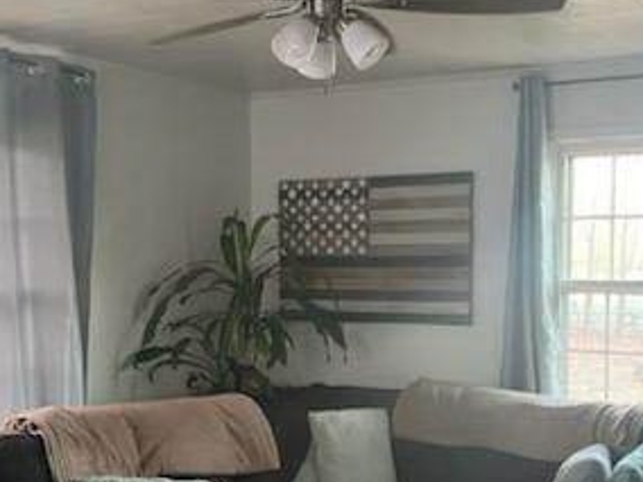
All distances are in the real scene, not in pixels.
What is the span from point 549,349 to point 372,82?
5.40 feet

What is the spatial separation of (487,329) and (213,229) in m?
1.54

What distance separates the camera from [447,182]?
5301mm

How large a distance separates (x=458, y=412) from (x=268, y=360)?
112 cm

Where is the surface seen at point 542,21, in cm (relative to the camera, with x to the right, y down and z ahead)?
(84, -83, 408)

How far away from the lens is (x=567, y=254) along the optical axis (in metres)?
5.08

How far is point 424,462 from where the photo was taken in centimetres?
468

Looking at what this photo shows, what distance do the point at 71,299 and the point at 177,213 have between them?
102 centimetres

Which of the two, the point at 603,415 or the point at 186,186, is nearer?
the point at 603,415

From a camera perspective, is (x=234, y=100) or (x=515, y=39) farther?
(x=234, y=100)

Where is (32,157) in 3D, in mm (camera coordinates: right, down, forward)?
(-1212, -348, 4436)

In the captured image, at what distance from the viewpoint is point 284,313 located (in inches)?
219

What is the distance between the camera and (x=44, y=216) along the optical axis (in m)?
4.47

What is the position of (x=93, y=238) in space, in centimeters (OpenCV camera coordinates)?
(-104, -1, 483)

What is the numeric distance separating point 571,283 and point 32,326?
2.52 metres

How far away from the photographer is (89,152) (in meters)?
4.68

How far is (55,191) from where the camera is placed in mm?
4513

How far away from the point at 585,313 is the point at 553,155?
0.77 metres

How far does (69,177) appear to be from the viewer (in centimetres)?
459

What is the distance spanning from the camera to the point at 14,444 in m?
3.71
